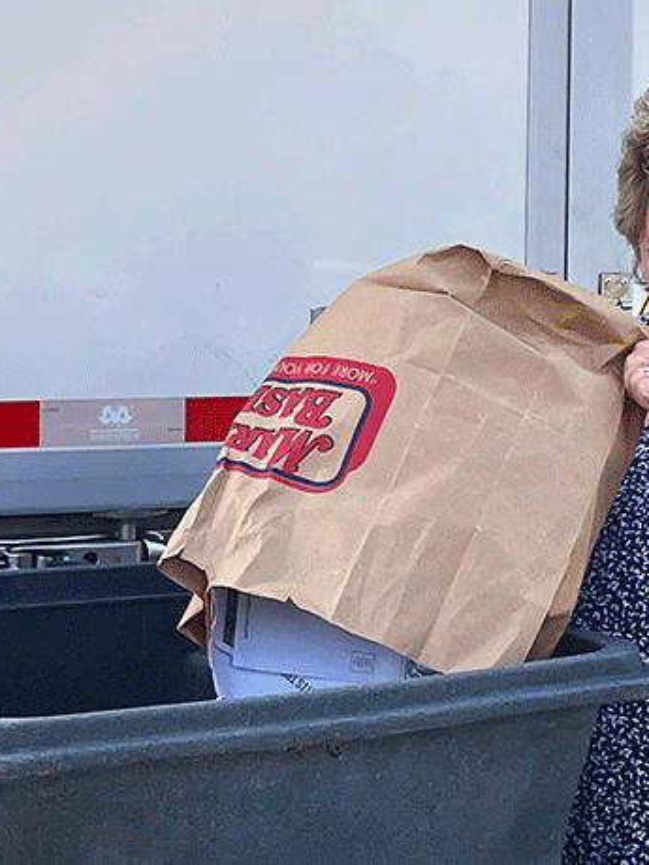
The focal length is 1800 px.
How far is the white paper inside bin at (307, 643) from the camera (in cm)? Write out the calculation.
Edges: (210, 669), (418, 670)
Actual span ≈ 18.4 cm
Span in pixels = sqrt((418 - 210)^2 + (670 - 669)^2) = 208 px
Depth = focal length * actual span / span in pixels = 1800 * 18.4 / 208 = 159.2 cm
